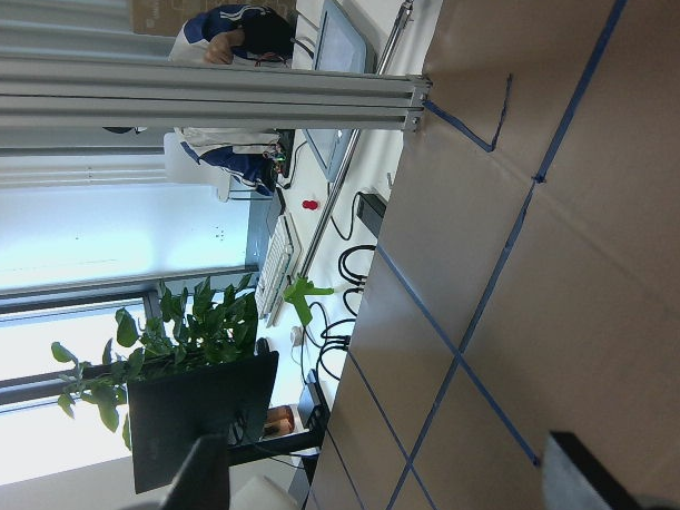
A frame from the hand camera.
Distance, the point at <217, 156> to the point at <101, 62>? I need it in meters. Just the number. 1.236
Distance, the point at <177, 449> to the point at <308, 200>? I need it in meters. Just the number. 0.657
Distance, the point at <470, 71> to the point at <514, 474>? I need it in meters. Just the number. 0.455
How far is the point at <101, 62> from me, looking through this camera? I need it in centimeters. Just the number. 49.3
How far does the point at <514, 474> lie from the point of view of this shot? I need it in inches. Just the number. 22.7
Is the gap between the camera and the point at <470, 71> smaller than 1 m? yes
